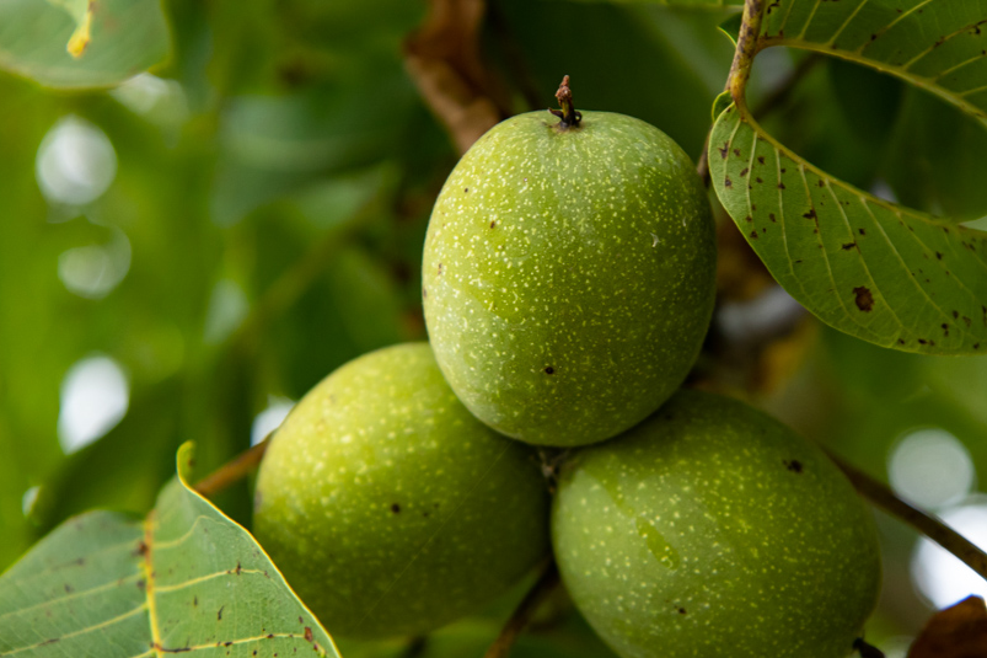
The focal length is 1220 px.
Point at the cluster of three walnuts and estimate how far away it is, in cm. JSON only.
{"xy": [599, 388], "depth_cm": 17.3}
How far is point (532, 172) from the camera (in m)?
0.165
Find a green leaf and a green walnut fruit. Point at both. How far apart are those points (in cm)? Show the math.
Green leaf: pixel (879, 252), depth ≈ 16.7 cm
Green walnut fruit: pixel (569, 274), depth ≈ 16.4 cm
Difference across the image ≈ 4.2 cm
Depth difference = 16.7 − 16.4 = 0.3 cm
Total distance = √(difference across the image² + depth difference²) = √(4.2² + 0.3²) = 4.2 cm
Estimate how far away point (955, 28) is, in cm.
16.9
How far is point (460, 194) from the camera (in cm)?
16.9
